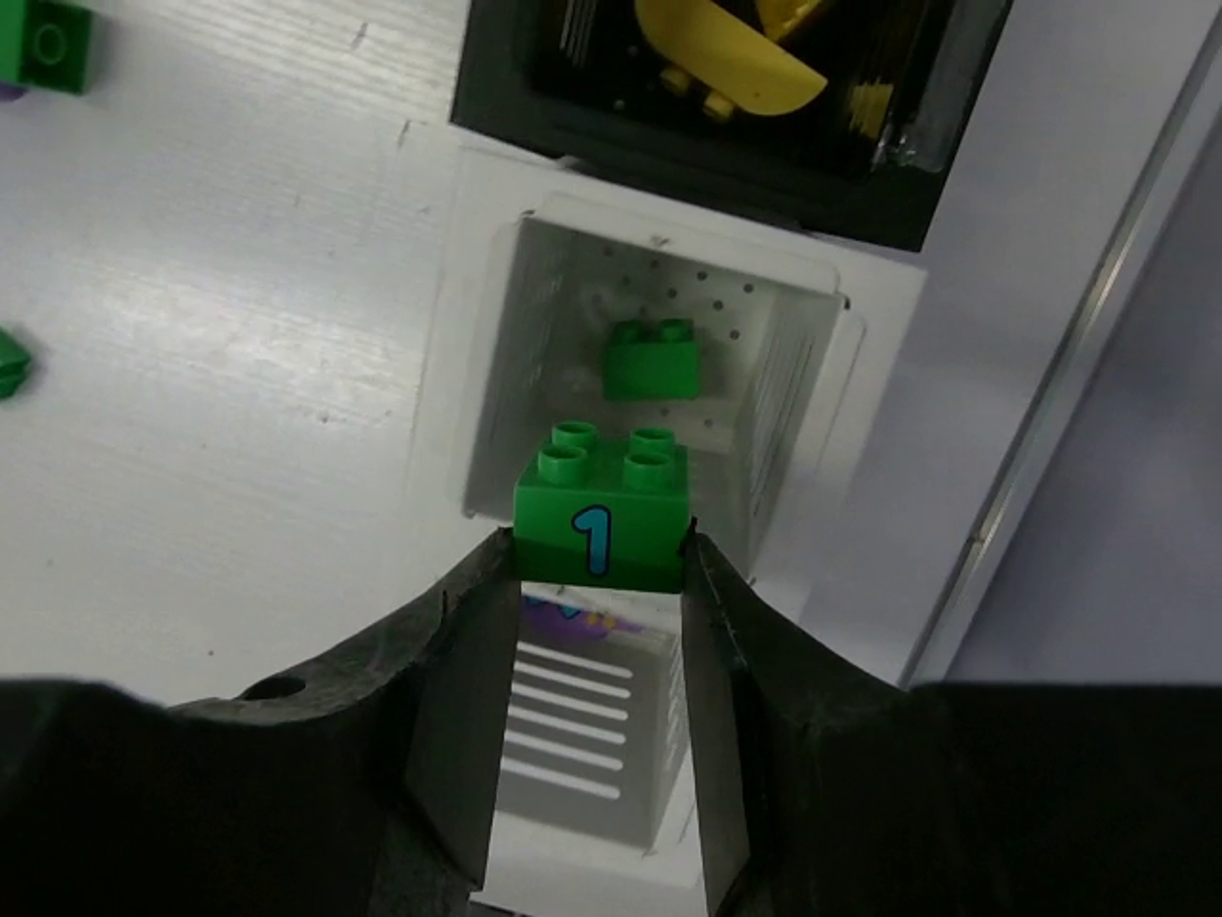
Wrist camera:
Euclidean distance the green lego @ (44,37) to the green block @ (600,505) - 11 inches.
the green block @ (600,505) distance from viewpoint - 5 inches.
